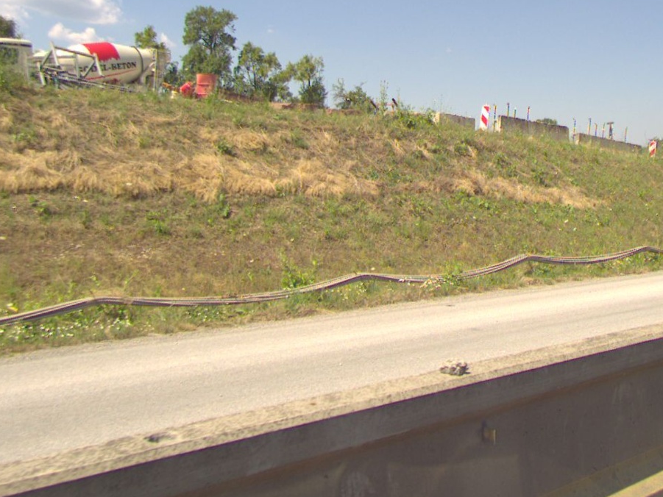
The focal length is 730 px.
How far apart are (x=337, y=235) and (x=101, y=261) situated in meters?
4.73

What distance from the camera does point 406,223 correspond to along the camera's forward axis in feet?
51.8

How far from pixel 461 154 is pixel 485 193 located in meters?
2.32

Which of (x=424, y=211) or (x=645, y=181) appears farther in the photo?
(x=645, y=181)

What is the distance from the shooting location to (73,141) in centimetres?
1446

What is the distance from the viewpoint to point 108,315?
9.60 metres

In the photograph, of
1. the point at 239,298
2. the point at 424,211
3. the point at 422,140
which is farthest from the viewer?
the point at 422,140

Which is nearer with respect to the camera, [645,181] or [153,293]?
[153,293]

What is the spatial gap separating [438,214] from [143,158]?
6.54 meters

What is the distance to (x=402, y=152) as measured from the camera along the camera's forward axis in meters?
19.6

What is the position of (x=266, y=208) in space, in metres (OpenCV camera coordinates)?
(-1.27, -0.78, 14.69)

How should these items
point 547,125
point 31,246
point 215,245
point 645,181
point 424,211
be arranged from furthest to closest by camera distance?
point 547,125
point 645,181
point 424,211
point 215,245
point 31,246

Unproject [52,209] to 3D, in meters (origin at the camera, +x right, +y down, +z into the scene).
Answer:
(-4.50, -0.64, 12.29)

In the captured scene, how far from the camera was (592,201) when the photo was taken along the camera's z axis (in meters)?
21.8

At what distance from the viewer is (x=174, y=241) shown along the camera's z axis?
12563 millimetres

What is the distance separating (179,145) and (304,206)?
9.97ft

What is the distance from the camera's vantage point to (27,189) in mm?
12707

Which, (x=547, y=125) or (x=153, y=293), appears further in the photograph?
(x=547, y=125)

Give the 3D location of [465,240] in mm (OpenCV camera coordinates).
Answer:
(2965, -160, 15944)

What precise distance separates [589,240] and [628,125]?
15.9m

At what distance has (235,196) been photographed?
48.0 feet

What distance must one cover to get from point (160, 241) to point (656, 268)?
936 cm

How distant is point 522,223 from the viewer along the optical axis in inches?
694
